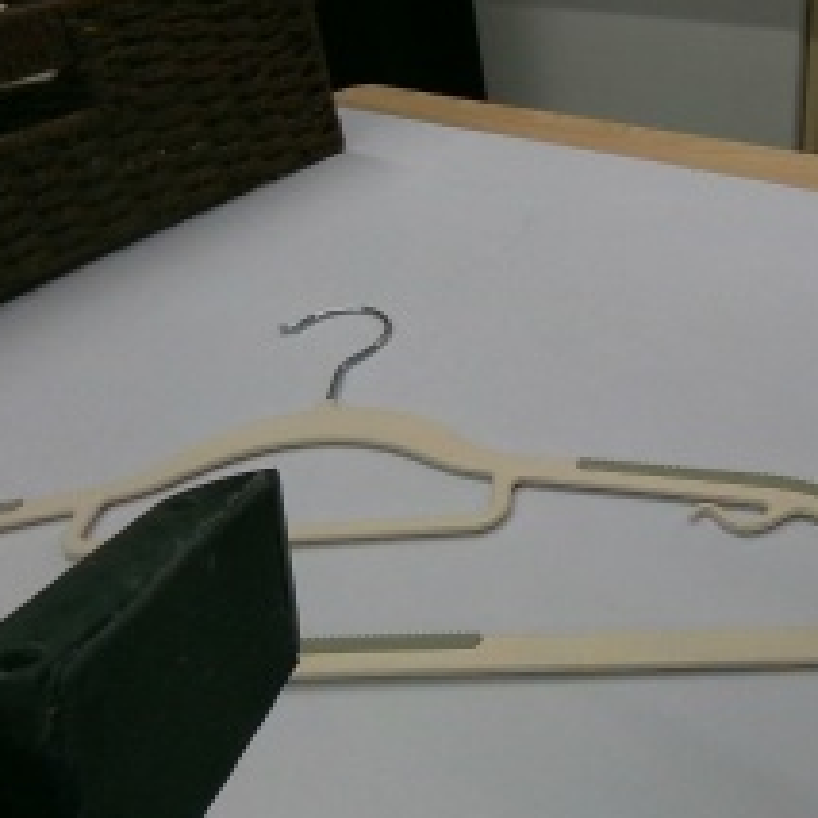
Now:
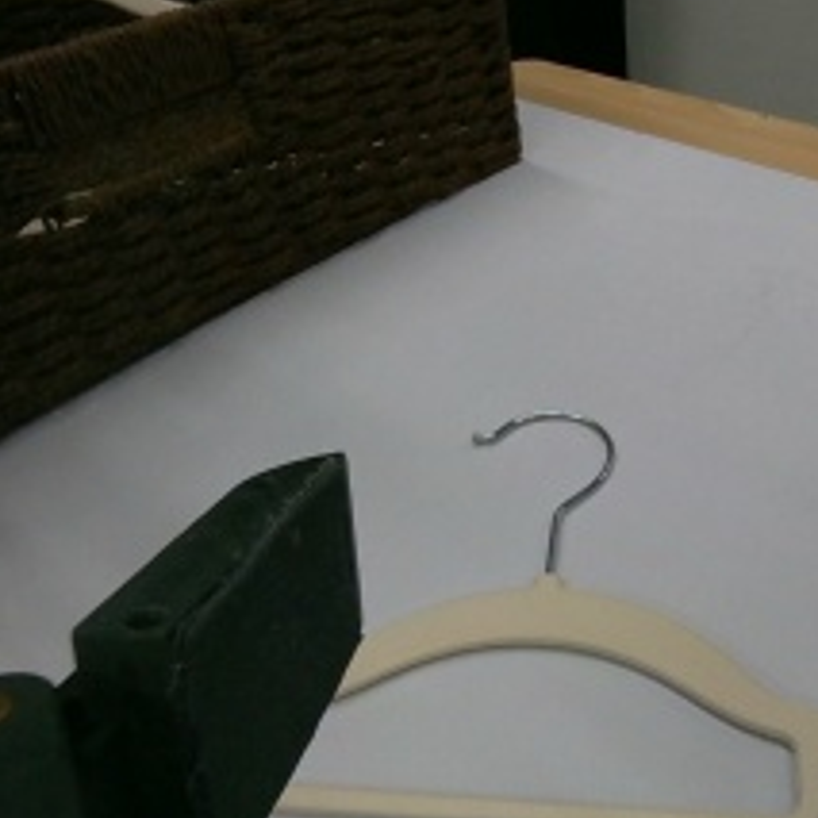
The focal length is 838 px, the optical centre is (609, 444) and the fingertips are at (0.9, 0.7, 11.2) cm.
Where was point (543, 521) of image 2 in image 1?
[328, 372]
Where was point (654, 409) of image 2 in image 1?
[433, 301]
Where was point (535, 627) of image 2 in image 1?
[314, 432]
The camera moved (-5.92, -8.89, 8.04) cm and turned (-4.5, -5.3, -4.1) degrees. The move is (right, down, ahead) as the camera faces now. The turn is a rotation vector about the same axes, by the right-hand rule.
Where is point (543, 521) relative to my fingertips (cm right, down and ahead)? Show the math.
Match in image 1: (328, 372)
Lens distortion: small
Corrected for the turn = (328, 372) rotated by (4.5, 5.3, 4.1) degrees = (417, 291)
Parallax in y = 291 - 521 = -230 px
Pixels from centre = 291 - 444 = -153 px
Depth = (focal length · move down - pixels from centre · move ahead) / parallax = (838 · (-8.89) - (-153) · 8.04) / (-230) = (-7449.82 - (-1230.12)) / (-230) = -6219.7 / (-230) = 27.0 cm
Right of the camera = (x - centre x) · depth / focal length = (543 - 609) · 27.0 / 838 = -2.1 cm
Down from the camera = (y - centre y) · depth / focal length = (521 - 444) · 27.0 / 838 = 2.5 cm
From the fingertips = (right, down, depth) - fingertips = (-2.1, 2.5, 27.0) - (0.9, 0.7, 11.2) = (-3.0, 1.8, 15.8) cm
Between the fingers? no
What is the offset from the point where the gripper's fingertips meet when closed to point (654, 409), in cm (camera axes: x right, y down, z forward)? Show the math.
Match in image 1: (433, 301)
Lens distortion: small
Corrected for the turn = (433, 301) rotated by (4.5, 5.3, 4.1) degrees = (523, 225)
Parallax in y = 225 - 409 = -184 px
Pixels from centre = 225 - 444 = -219 px
Depth = (focal length · move down - pixels from centre · move ahead) / parallax = (838 · (-8.89) - (-219) · 8.04) / (-184) = (-7449.82 - (-1760.76)) / (-184) = -5689.06 / (-184) = 30.9 cm
Right of the camera = (x - centre x) · depth / focal length = (654 - 609) · 30.9 / 838 = 1.7 cm
Down from the camera = (y - centre y) · depth / focal length = (409 - 444) · 30.9 / 838 = -1.3 cm
From the fingertips = (right, down, depth) - fingertips = (1.7, -1.3, 30.9) - (0.9, 0.7, 11.2) = (0.8, -2.0, 19.7) cm
Between the fingers? no
